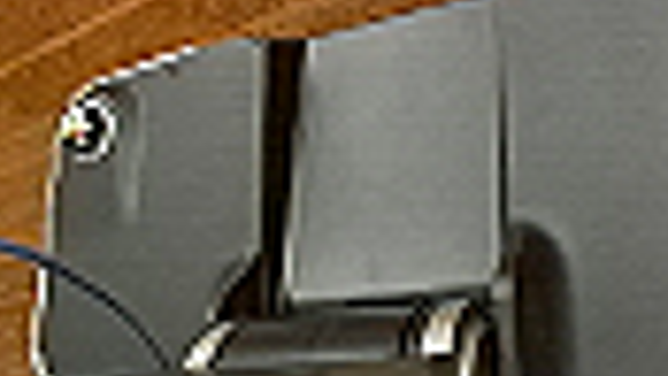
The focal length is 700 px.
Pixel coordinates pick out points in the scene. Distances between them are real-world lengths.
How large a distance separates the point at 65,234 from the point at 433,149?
334mm

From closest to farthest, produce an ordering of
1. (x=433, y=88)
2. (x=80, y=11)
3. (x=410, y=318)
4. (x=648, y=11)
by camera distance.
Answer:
(x=410, y=318)
(x=648, y=11)
(x=433, y=88)
(x=80, y=11)

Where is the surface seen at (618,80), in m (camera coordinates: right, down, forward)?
(0.176, -0.068, 0.419)

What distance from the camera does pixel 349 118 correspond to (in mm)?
552

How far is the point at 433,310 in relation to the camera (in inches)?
14.34

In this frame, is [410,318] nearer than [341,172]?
Yes

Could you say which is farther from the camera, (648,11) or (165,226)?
(165,226)

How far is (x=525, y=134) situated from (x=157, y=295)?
1.029 feet

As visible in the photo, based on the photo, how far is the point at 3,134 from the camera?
1.129 meters

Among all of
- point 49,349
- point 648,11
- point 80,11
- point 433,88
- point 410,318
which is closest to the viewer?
point 410,318

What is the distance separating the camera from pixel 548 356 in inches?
15.39

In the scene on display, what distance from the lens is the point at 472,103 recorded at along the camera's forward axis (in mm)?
500

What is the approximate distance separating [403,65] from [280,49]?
106 millimetres

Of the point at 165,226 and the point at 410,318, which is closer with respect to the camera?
the point at 410,318

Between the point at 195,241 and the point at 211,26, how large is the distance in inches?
17.73

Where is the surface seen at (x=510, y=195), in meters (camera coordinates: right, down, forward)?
(0.112, 0.004, 0.432)

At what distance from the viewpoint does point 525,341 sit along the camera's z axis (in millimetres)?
398

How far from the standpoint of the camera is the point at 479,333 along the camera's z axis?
356mm

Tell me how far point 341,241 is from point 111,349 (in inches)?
8.32

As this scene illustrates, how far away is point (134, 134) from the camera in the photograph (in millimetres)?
618

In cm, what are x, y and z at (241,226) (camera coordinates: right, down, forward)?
(-6.8, 3.0, 54.0)

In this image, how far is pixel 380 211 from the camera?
514 millimetres

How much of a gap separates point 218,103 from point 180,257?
0.126 meters
